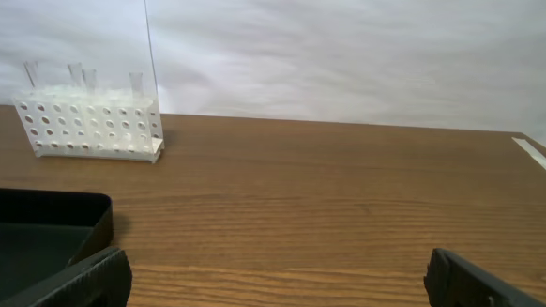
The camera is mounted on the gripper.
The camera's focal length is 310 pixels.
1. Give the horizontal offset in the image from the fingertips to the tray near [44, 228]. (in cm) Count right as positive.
-26.6
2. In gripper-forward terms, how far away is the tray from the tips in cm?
15.6
